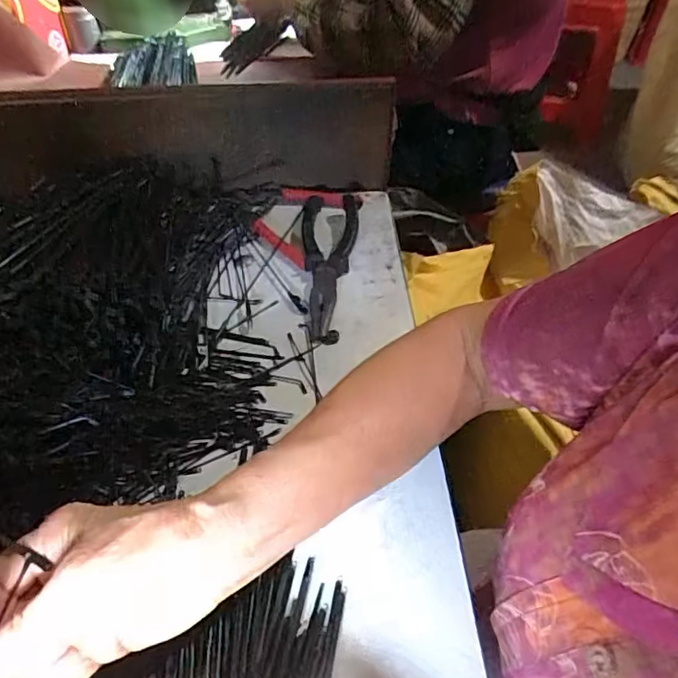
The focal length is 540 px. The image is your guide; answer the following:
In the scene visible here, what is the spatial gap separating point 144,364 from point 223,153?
26.3 cm

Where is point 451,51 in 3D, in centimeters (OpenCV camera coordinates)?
(15.3, -39.4, 72.9)

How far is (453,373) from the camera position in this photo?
0.331 m

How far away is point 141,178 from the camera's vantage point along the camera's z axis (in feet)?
1.729

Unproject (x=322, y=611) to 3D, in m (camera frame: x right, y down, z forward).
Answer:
(-0.010, 0.151, 0.308)

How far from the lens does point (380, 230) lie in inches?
21.33

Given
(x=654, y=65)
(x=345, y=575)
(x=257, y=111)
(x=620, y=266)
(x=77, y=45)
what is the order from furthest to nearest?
(x=654, y=65) > (x=77, y=45) > (x=257, y=111) > (x=345, y=575) > (x=620, y=266)

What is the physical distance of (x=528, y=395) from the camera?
320mm

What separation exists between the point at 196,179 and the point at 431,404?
375 mm

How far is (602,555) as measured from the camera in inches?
8.78

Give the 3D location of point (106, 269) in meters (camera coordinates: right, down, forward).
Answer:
(-0.182, -0.054, 0.415)

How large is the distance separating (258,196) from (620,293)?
40.2 centimetres

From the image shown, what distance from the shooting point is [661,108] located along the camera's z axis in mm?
1580

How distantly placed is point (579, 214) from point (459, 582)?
0.637 meters

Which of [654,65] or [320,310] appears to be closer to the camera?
[320,310]

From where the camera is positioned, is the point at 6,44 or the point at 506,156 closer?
the point at 6,44

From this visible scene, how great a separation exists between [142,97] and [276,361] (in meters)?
0.300

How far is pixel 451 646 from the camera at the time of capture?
296mm

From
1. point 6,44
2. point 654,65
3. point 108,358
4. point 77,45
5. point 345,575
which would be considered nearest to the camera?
point 345,575

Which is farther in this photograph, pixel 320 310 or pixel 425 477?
pixel 320 310

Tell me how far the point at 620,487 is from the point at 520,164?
912 mm

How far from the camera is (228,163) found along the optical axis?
1.828ft

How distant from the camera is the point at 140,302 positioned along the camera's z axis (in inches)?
16.54
